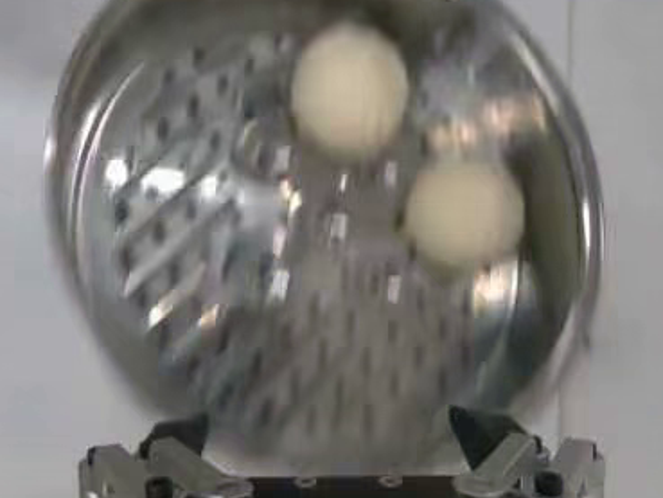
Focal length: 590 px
1. The spot at (583, 182) — depth? Tell me briefly.
Somewhere near 353 mm.
2. For my depth test, please say which of the spot at (106, 44) and the spot at (645, 371) is the farther object. Answer in a sentence.
The spot at (645, 371) is more distant.
3. How distant is the spot at (360, 419) from the spot at (480, 166)? Tell me briefly.
Around 172 mm.
4. Estimate the distance from the camera to the spot at (480, 166). Tell me briefly.
About 376 mm.
5. Say how far the spot at (193, 42) is from the spot at (261, 24). Tell me briefly.
roughly 45 mm
6. camera to the spot at (261, 24) distance pls
Answer in a sentence.
I'd estimate 360 mm.
7. Give me the depth of the spot at (360, 419). Answer in a sentence.
I'd say 346 mm.
8. How far does the spot at (193, 42) lie from the point of view of this shot? Tell me briefly.
Depth: 340 mm.
